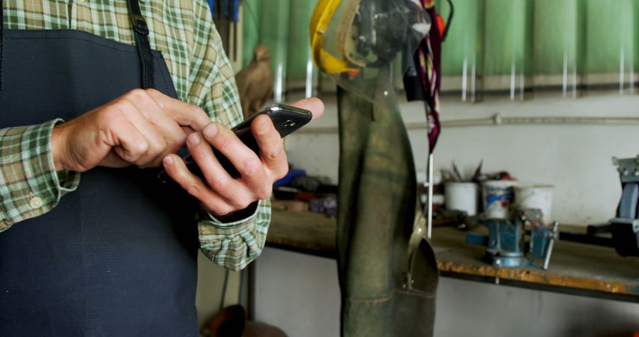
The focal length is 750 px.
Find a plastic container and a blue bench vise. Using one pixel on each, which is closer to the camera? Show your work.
Plastic container: pixel (536, 199), depth: about 250.8 cm
Blue bench vise: pixel (518, 240), depth: about 201.3 cm
Depths: 201.3 < 250.8
Answer: blue bench vise
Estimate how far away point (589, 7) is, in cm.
268.1
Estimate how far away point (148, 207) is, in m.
1.40
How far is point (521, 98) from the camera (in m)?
2.87
